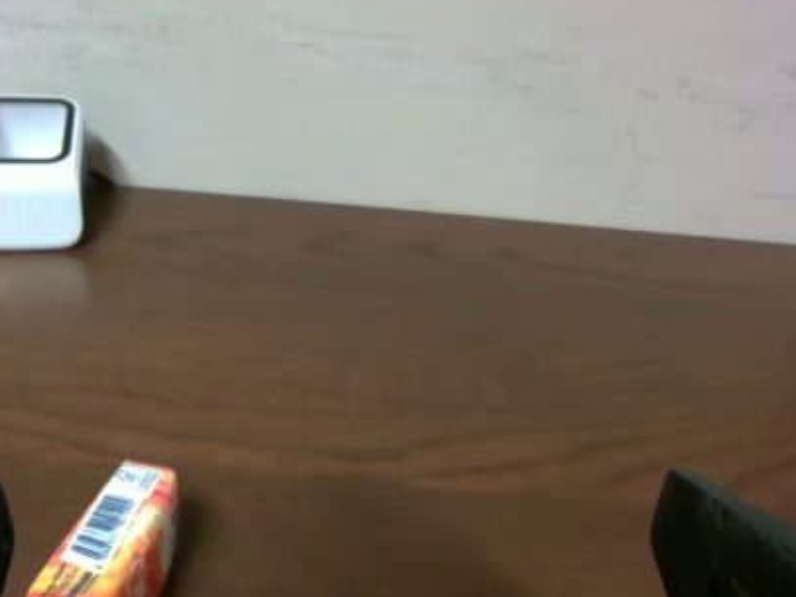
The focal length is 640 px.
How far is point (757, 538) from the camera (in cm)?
7.3
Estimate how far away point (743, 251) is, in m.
0.57
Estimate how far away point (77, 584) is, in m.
0.20
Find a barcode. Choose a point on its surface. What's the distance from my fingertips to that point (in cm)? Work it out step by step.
Where the fingertips would meet: at (322, 533), depth: about 9.5 cm
Barcode: at (99, 534), depth: about 21.3 cm
Ahead = object depth - fingertip depth = 21.3 - 9.5 = 11.8 cm
Right of the fingertips: about -7.5 cm
Down from the fingertips: about 4.4 cm
Straight-line distance = sqrt(ahead^2 + right^2 + down^2) = sqrt(11.8^2 + (-7.5)^2 + 4.4^2) = 14.7 cm
